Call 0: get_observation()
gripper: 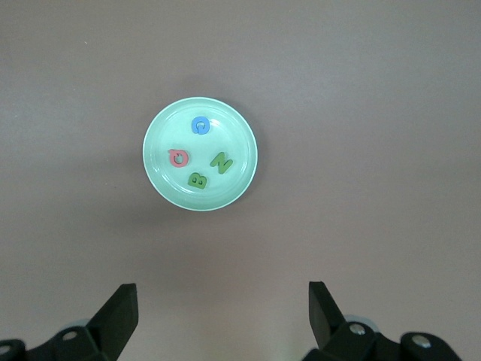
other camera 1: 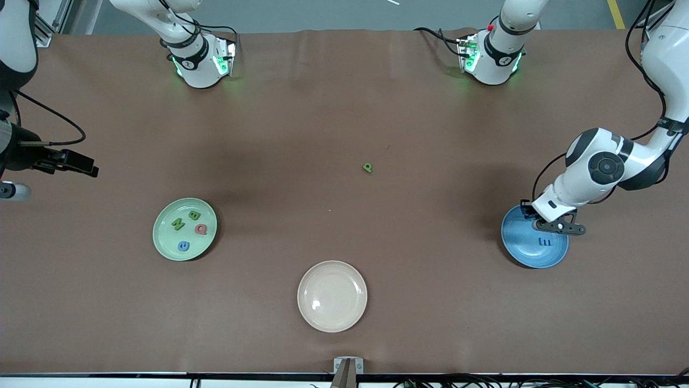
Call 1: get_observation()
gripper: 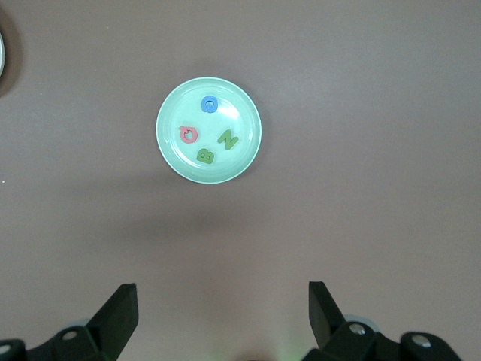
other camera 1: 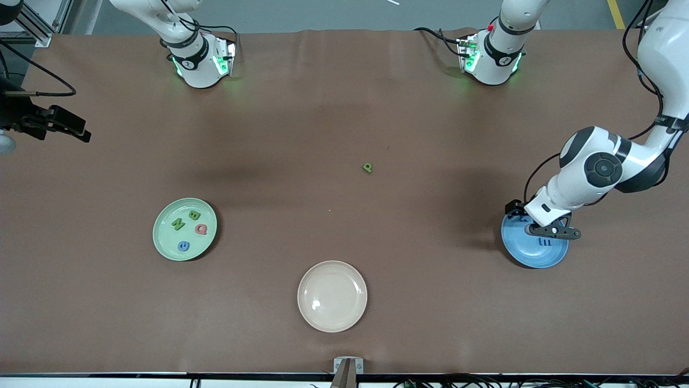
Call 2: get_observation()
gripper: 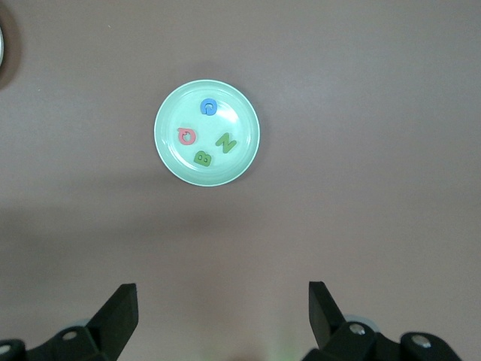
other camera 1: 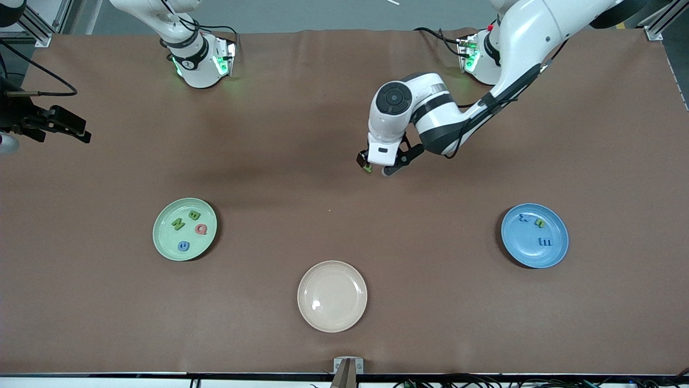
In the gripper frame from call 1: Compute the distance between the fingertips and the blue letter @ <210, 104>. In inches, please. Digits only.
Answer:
17.5
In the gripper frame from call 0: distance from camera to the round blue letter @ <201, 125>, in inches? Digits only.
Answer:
20.1
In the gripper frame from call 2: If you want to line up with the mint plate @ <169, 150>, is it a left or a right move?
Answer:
left
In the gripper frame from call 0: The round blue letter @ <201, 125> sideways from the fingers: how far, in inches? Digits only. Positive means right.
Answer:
-2.3
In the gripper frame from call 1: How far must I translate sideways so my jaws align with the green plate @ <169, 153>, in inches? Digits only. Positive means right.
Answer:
-4.9
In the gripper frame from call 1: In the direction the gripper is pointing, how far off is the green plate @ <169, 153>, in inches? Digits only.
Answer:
16.1
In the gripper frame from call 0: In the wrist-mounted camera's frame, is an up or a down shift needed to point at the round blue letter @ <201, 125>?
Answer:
up
